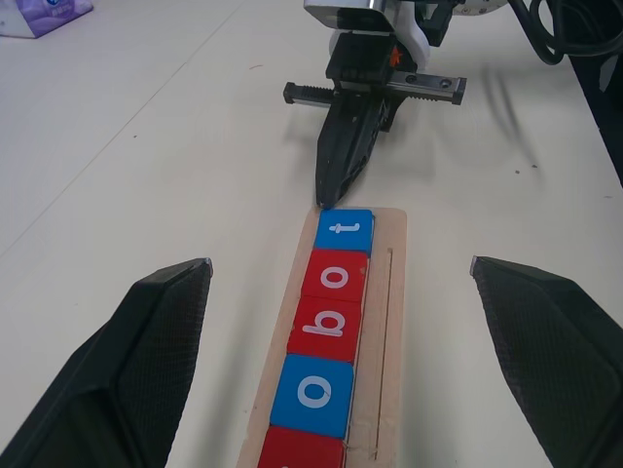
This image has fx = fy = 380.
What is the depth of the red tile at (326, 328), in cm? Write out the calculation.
True size ≈ 3.2 cm
Edge pixels: (293, 323), (358, 333)
Size in the image = √((358 - 293)² + (333 - 323)²) = 66 px
Distance from the camera = focal length · true size / size in the image = 380 · 3.2 / 66 = 18.4 cm
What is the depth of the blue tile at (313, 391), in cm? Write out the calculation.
True size ≈ 3.2 cm
Edge pixels: (307, 431), (319, 357)
Size in the image = √((319 - 307)² + (431 - 357)²) = 75 px
Distance from the camera = focal length · true size / size in the image = 380 · 3.2 / 75 = 16.2 cm
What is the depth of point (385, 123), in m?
0.275
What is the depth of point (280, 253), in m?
0.234
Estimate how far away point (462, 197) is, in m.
0.245
